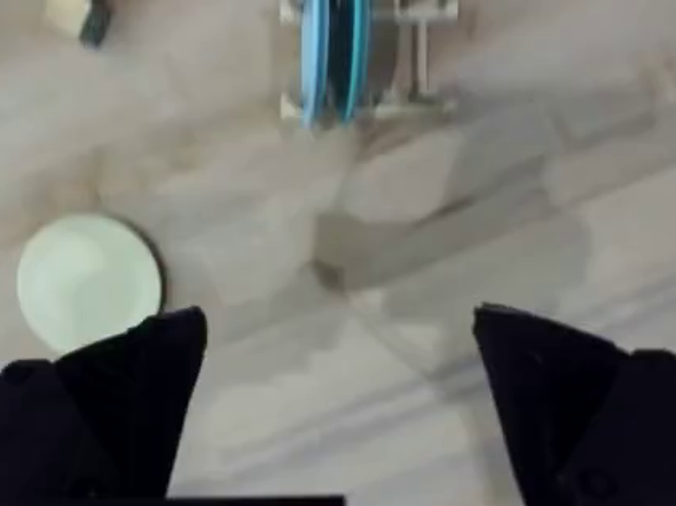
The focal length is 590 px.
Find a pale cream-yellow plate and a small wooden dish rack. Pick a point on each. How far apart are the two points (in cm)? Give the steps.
Pale cream-yellow plate: pixel (90, 281), depth ≈ 46.2 cm
Small wooden dish rack: pixel (418, 58), depth ≈ 42.5 cm
Offset in the image plane ≈ 30.0 cm
Depth offset = 46.2 − 42.5 = 3.7 cm
Distance = √(offset in the image plane² + depth offset²) = √(30.0² + 3.7²) = 30.2 cm
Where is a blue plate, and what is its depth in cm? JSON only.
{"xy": [317, 58], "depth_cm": 33.1}
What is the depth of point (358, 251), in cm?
44.7
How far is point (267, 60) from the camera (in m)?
0.438
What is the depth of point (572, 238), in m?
0.435
